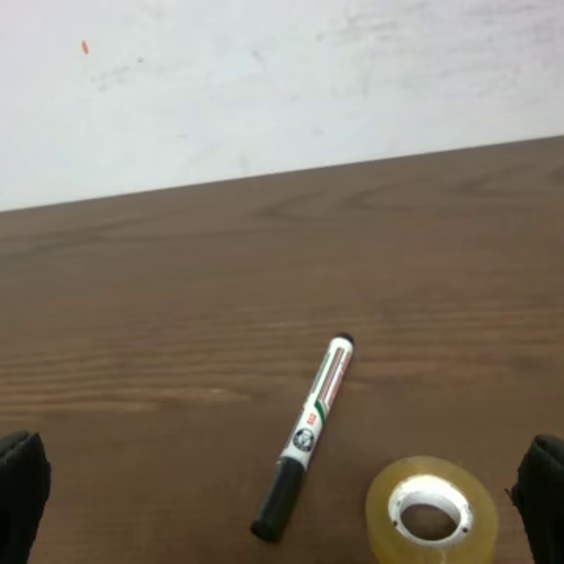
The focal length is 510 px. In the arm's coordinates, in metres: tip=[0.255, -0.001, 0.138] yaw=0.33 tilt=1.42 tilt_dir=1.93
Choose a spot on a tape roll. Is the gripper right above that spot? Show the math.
Tape roll: pixel (422, 480)
Going straight down, the gripper lands: below the image
Offset right in the image ~ 0.049 m
Offset up in the image ~ 0.081 m
Image right, in the arm's axes = (cos(yaw), sin(yaw)) = (cos(0.33), sin(0.33)) = (0.946, 0.324)
Image up, in the arm's axes = (-sin(yaw), cos(yaw)) = (-0.324, 0.946)
Move = offset right * image right + offset up * image up = 0.049 * (0.946, 0.324) + 0.081 * (-0.324, 0.946) = (0.020, 0.093) m
Goal = tip + move = (0.255, -0.001) + (0.020, 0.093) = (0.275, 0.092) m
Distance to move = sqrt(0.020**2 + 0.093**2) = 0.095 m
Lined up (within 0.02 m)? 0.095 >= 0.02, so no
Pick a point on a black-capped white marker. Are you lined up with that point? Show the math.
Black-capped white marker: pixel (293, 462)
Going straight down, the gripper lands: below the image
Offset right in the image ~ -0.011 m
Offset up in the image ~ 0.101 m
Image right, in the arm's axes = (cos(yaw), sin(yaw)) = (cos(0.33), sin(0.33)) = (0.946, 0.324)
Image up, in the arm's axes = (-sin(yaw), cos(yaw)) = (-0.324, 0.946)
Move = offset right * image right + offset up * image up = -0.011 * (0.946, 0.324) + 0.101 * (-0.324, 0.946) = (-0.043, 0.092) m
Goal = tip + move = (0.255, -0.001) + (-0.043, 0.092) = (0.212, 0.091) m
Distance to move = sqrt((-0.043)**2 + 0.092**2) = 0.102 m
Lined up (within 0.02 m)? 0.102 >= 0.02, so no
